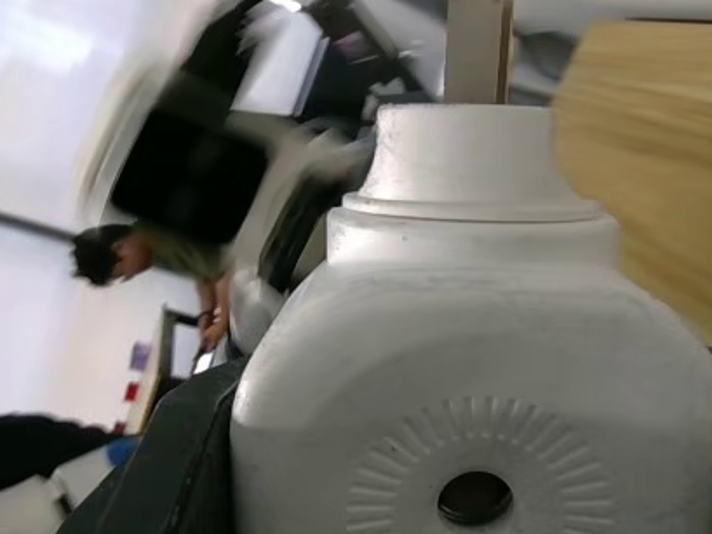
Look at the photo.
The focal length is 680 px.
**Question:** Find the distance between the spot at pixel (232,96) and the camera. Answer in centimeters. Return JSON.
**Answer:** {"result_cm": 20.4}

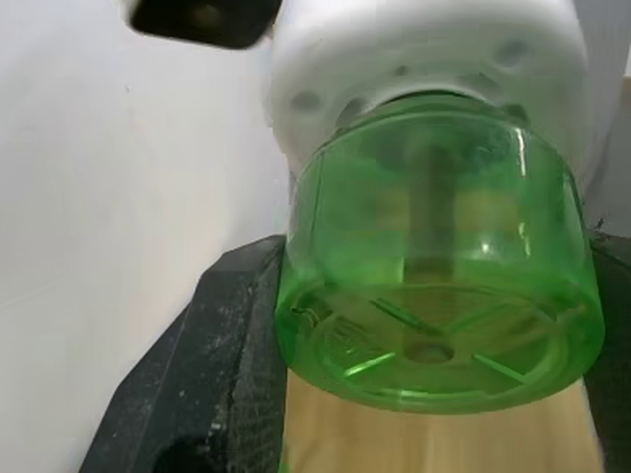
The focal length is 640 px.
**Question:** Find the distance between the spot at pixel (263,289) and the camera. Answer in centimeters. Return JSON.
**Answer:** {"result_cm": 8.0}

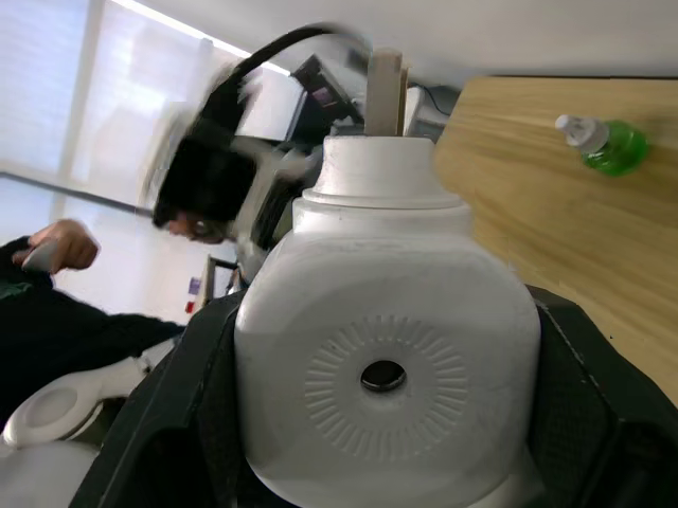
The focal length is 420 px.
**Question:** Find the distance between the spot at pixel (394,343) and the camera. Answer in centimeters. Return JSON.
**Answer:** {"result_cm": 7.4}

